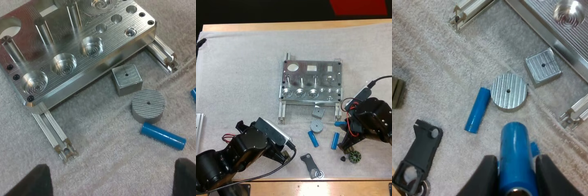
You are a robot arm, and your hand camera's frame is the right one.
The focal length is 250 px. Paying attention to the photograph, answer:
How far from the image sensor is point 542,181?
8.5cm

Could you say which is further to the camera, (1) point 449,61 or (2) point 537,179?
(1) point 449,61

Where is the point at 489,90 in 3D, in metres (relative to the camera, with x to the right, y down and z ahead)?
(-0.001, -0.012, 0.364)

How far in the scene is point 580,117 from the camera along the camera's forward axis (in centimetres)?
31.9

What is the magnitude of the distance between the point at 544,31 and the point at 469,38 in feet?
0.388

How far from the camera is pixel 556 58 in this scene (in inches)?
13.15

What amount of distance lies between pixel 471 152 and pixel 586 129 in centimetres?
16.2

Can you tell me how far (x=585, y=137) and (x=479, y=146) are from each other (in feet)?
0.482

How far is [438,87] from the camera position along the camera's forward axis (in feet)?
1.225

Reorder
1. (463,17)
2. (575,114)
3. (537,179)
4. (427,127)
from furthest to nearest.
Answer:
1. (463,17)
2. (427,127)
3. (575,114)
4. (537,179)

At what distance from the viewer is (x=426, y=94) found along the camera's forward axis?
37.3cm

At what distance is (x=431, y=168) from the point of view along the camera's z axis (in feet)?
1.140

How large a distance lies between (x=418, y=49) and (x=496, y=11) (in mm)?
133

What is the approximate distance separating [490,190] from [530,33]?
1.069 ft

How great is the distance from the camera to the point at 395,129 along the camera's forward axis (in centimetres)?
36.6

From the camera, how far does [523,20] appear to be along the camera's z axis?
15.09 inches

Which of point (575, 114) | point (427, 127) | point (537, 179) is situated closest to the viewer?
point (537, 179)

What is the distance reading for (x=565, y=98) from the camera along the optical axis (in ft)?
1.145

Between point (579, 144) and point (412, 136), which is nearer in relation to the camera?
point (579, 144)

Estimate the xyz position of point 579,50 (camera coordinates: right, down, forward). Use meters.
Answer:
(0.110, -0.058, 0.303)

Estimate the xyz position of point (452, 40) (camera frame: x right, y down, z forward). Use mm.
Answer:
(-58, -87, 388)

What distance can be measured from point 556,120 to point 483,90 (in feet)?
0.359
